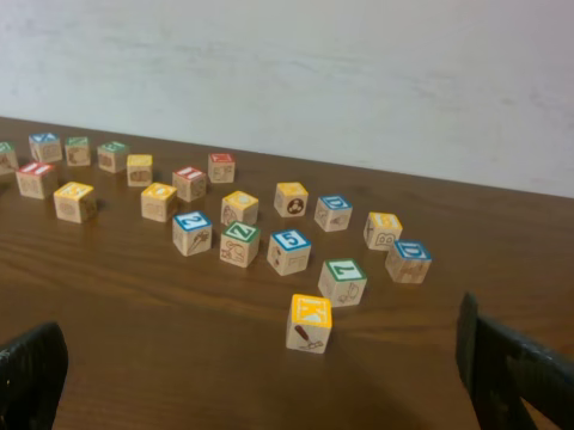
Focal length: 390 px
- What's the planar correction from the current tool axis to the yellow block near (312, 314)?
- 4.2 cm to the right; 11.8 cm down.
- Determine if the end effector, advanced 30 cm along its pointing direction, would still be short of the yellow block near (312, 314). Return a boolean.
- False
